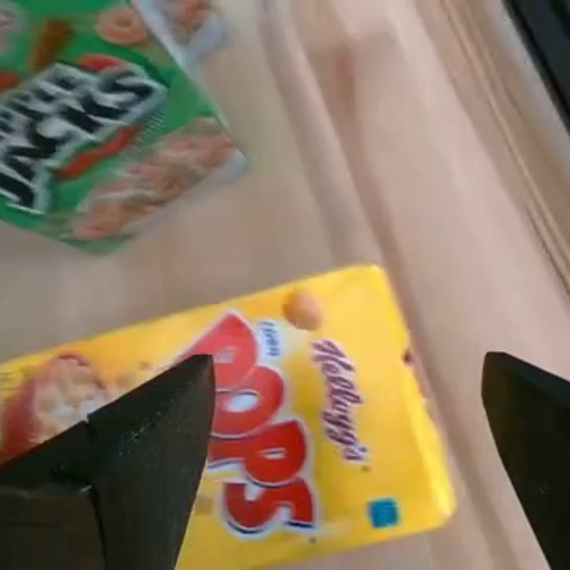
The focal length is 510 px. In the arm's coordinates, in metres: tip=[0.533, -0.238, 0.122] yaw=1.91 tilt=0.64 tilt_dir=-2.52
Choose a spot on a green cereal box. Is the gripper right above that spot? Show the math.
Green cereal box: at (22, 105)
Going straight down, the gripper lands at: (369, 380)
Offset right in the picture ≈ -0.078 m
Offset up in the picture ≈ 0.062 m
Picture right, in the arm's axes = (cos(yaw), sin(yaw)) = (cos(1.91), sin(1.91)) = (-0.333, 0.943)
Picture up, in the arm's axes = (-sin(yaw), cos(yaw)) = (-0.943, -0.333)
Move = offset right × picture right + offset up × picture up = -0.078 × (-0.333, 0.943) + 0.062 × (-0.943, -0.333) = (-0.032, -0.094) m
Target = tip + move = (0.533, -0.238) + (-0.032, -0.094) = (0.501, -0.332) m
Length of the move = √((-0.032)² + (-0.094)²) = 0.099 m
Lined up (within 0.02 m)? 0.099 ≥ 0.02, so no
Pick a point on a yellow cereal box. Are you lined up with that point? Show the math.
Yellow cereal box: at (325, 483)
Going straight down, the gripper lands at: (369, 380)
Offset right in the picture ≈ -0.012 m
Offset up in the picture ≈ -0.026 m
Picture right, in the arm's axes = (cos(yaw), sin(yaw)) = (cos(1.91), sin(1.91)) = (-0.333, 0.943)
Picture up, in the arm's axes = (-sin(yaw), cos(yaw)) = (-0.943, -0.333)
Move = offset right × picture right + offset up × picture up = -0.012 × (-0.333, 0.943) + (-0.026) × (-0.943, -0.333) = (0.029, -0.003) m
Target = tip + move = (0.533, -0.238) + (0.029, -0.003) = (0.562, -0.241) m
Length of the move = √(0.029² + (-0.003)²) = 0.029 m
Lined up (within 0.02 m)? 0.029 ≥ 0.02, so no
